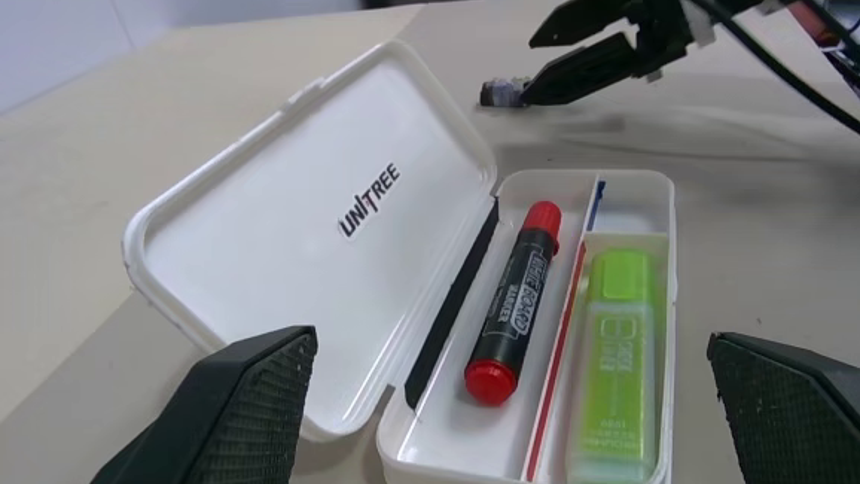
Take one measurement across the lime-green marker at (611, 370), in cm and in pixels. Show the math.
True span ≈ 2.4 cm
Opposite edges: (582, 368), (654, 374)
Span in pixels = √((654 - 582)² + (374 - 368)²) = 72 px
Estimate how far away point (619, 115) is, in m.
0.385
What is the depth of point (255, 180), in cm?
19.2
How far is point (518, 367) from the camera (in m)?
0.207
